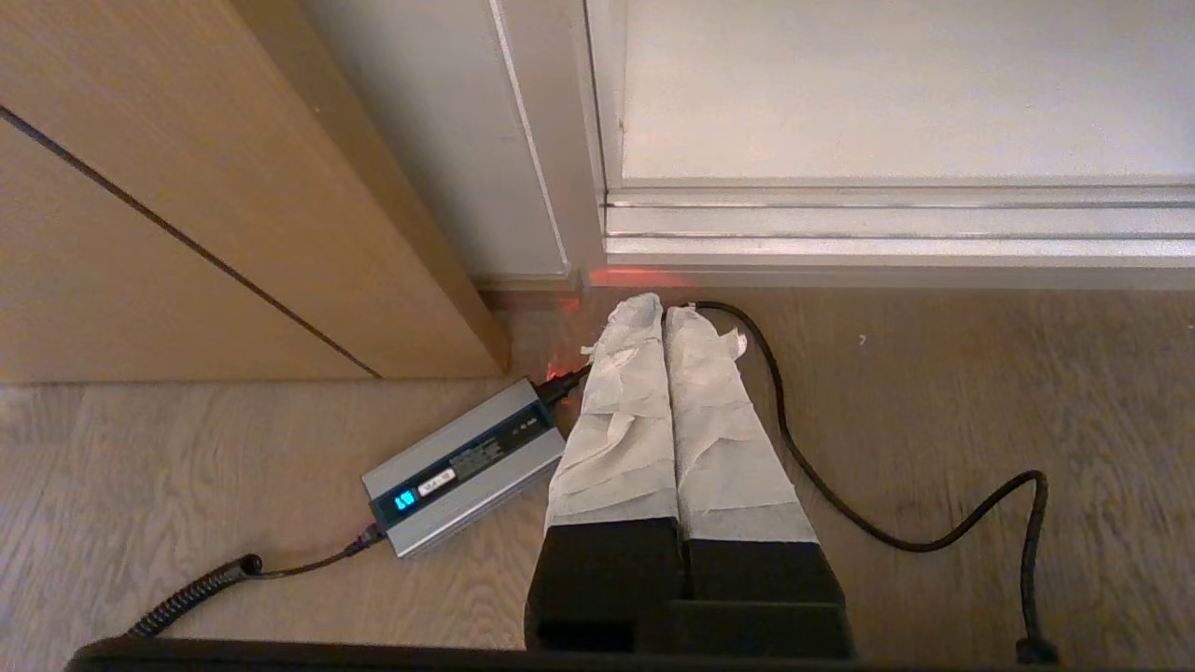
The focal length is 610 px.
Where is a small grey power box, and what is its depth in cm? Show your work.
Location: (470, 465)
Endpoints: (377, 523), (551, 417)
Apparent span = sqrt((551 - 377)^2 + (523 - 417)^2) = 204 px
Actual span: about 22.1 cm
Distance = focal length * actual span / apparent span = 610 * 22.1 / 204 = 66.1 cm
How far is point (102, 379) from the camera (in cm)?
77.8
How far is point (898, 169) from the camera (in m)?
0.741
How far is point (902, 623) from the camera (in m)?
0.637
